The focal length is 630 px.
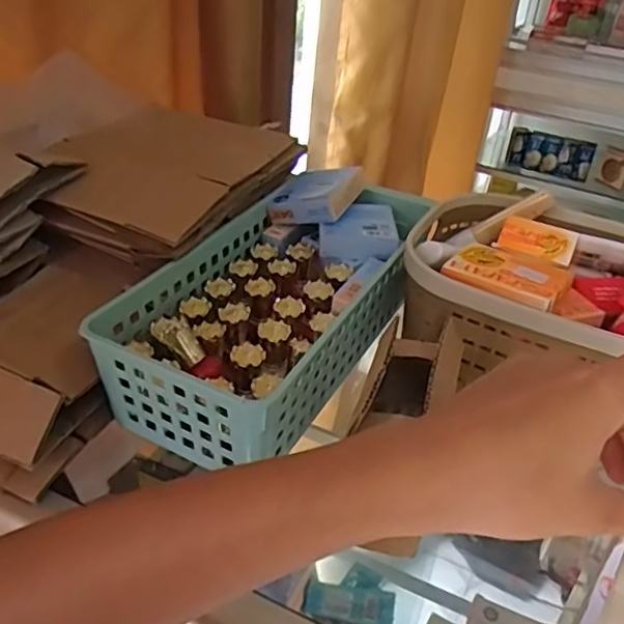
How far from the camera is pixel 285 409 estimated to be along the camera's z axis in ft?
1.230

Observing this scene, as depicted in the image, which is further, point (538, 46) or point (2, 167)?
point (538, 46)

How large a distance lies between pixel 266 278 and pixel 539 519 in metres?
0.295

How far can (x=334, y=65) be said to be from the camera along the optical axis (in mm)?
1044

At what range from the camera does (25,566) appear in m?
0.244

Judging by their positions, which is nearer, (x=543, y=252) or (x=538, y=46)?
(x=543, y=252)

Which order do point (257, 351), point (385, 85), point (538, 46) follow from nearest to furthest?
1. point (257, 351)
2. point (385, 85)
3. point (538, 46)

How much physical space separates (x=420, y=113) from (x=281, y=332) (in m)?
0.871

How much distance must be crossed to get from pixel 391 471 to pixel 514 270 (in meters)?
0.231

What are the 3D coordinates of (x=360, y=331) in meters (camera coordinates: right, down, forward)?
(0.036, 0.014, 0.464)

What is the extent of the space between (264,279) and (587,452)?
0.950ft

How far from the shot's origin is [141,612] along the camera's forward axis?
24.3 cm

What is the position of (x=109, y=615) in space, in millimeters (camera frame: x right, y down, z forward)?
(-77, 115, 239)

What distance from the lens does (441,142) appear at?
140.9 cm

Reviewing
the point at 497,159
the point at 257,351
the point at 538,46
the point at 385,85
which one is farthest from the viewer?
the point at 497,159

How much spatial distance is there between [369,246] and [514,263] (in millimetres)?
121

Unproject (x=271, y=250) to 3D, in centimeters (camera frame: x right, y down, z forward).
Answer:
(-3.3, -5.0, 51.4)

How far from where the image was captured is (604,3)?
1692mm

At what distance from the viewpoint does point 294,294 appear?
1.515 feet

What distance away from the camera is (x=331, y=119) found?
109.6 cm

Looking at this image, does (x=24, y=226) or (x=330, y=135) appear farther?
(x=330, y=135)

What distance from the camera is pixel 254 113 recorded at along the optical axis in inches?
29.81

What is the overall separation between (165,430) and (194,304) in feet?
0.313
